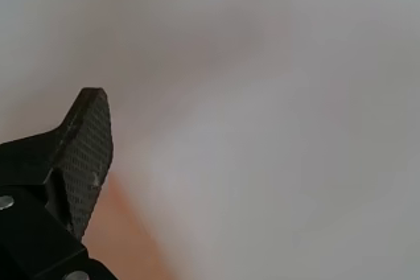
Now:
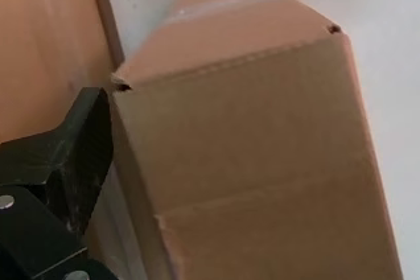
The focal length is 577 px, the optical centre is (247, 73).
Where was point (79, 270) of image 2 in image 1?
on the gripper
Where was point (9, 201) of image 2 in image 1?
on the gripper
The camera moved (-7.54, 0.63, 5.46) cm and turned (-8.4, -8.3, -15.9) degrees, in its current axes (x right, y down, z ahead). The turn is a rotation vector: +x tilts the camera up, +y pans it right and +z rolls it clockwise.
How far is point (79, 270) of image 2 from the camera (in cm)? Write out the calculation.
Same point in image 1: it moves with the camera, so can't triangulate
Depth by eye ≈ 9.0 cm
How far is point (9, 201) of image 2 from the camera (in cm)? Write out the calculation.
Same point in image 1: it moves with the camera, so can't triangulate
Depth by eye ≈ 10.8 cm
